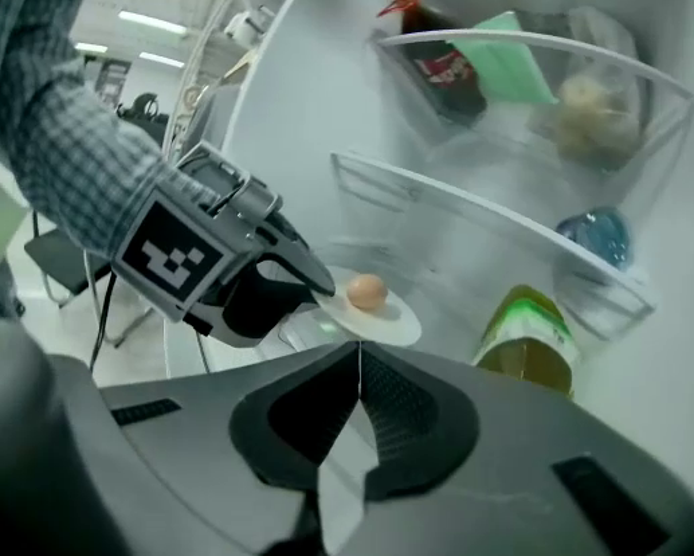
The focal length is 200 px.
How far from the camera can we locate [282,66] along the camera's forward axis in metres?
0.162

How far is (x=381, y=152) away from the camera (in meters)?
0.338

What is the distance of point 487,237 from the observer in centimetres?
37.7

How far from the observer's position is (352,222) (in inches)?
15.74

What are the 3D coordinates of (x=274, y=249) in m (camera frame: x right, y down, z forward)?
(-0.063, -0.024, 0.169)

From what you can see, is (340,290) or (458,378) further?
(340,290)

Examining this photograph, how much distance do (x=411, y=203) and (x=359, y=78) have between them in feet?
1.066

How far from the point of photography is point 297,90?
19.2 cm

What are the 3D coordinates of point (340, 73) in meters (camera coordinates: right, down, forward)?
(-0.015, -0.286, 0.202)

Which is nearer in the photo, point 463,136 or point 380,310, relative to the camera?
point 380,310

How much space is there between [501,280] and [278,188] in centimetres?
45.9

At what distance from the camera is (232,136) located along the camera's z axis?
186 mm

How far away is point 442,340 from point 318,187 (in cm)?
40.8

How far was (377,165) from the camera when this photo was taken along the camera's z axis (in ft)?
0.718

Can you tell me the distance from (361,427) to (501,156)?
1.836 ft

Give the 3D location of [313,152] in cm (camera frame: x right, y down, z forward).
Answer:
(-5.2, -18.2, 26.1)

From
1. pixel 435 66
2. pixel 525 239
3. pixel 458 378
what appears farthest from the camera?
pixel 525 239

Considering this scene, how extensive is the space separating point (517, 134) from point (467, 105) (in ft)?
0.428

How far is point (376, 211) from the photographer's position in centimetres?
42.7

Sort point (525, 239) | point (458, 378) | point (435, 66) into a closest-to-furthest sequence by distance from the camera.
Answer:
point (458, 378), point (435, 66), point (525, 239)

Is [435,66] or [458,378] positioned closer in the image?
[458,378]

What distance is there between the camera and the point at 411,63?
0.731 ft

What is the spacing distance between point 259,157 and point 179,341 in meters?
0.328
